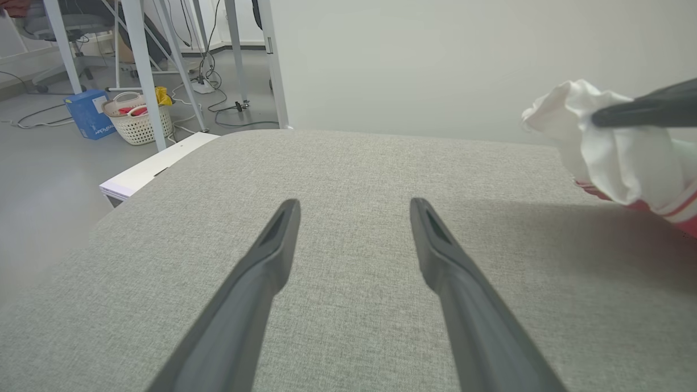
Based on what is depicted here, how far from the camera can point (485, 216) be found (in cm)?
25.7

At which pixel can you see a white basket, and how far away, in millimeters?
(133, 115), 1147 millimeters

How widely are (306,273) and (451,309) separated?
160 mm

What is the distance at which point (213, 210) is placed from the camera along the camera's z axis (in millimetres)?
283

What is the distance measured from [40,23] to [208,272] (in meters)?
2.473

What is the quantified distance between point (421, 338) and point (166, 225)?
255 millimetres

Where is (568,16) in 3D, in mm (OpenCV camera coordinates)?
(368, -301, 445)

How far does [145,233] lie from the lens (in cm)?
26.4

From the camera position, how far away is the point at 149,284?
0.217m

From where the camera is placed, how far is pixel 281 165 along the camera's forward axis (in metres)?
0.345

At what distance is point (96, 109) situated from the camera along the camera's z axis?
1212 millimetres

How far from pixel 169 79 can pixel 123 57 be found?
42.9 centimetres

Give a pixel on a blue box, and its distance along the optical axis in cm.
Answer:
[89, 113], 119.7 cm

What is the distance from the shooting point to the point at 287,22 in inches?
22.43

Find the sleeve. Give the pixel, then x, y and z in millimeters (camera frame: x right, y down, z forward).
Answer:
(617, 152), at (151, -24, 152)

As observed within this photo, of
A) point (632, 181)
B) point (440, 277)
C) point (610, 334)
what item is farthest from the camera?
point (610, 334)

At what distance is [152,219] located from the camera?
28.1cm

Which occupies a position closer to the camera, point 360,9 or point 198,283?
point 198,283

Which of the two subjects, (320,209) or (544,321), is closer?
(544,321)

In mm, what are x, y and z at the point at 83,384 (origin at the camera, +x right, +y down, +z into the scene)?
(-167, 119, 163)
